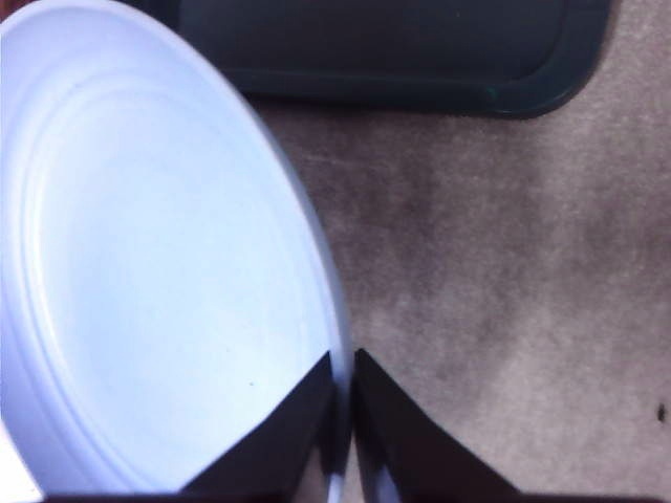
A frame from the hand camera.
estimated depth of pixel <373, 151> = 7.7 inches.
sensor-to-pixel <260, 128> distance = 3.9 inches.
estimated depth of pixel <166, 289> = 6.5 inches.
